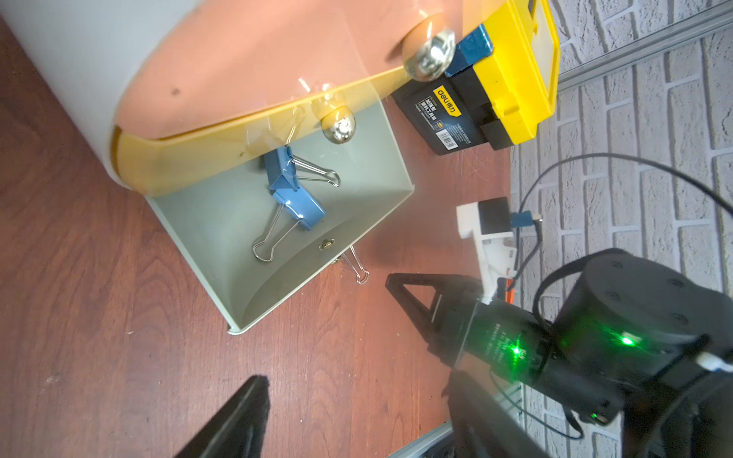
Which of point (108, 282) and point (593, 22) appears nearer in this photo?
point (108, 282)

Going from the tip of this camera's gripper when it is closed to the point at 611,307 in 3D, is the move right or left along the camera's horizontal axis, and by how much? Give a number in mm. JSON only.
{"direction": "right", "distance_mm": 155}

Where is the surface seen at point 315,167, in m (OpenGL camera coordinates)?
(-0.051, 0.069, -0.284)

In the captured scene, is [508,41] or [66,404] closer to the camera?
[66,404]

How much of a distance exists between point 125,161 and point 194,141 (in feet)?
0.08

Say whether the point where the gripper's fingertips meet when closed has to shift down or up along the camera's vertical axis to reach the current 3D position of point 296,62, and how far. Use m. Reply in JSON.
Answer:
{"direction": "up", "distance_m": 0.102}

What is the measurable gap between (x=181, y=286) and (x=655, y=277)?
14.04 inches

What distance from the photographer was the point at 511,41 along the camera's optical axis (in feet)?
0.93

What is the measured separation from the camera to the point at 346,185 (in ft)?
0.99

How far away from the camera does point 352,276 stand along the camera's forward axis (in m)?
0.35

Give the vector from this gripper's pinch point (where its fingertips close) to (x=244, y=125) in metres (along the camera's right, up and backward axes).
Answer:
(-0.048, 0.092, -0.010)

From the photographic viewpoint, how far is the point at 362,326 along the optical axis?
35.5cm

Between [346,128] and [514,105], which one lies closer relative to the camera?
[346,128]

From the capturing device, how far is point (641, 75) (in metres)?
0.56

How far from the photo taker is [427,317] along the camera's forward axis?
26.1 cm

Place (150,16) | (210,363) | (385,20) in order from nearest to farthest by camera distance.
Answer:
1. (150,16)
2. (385,20)
3. (210,363)

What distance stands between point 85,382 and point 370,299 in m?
0.28

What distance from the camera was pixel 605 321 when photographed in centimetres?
16.2

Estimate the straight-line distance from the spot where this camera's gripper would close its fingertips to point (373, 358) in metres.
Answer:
0.30

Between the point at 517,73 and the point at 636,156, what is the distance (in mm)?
481

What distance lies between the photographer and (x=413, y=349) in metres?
0.42

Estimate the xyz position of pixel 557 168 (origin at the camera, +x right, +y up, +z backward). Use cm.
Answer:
(51.0, 16.1, -66.5)

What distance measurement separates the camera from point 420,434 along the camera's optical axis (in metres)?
0.43

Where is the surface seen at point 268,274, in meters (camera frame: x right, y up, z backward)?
(-0.087, -0.034, -0.239)

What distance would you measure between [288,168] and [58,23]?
193mm

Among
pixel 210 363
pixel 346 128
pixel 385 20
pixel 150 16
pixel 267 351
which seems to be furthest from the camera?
pixel 267 351

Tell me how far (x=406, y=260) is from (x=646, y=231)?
0.54 metres
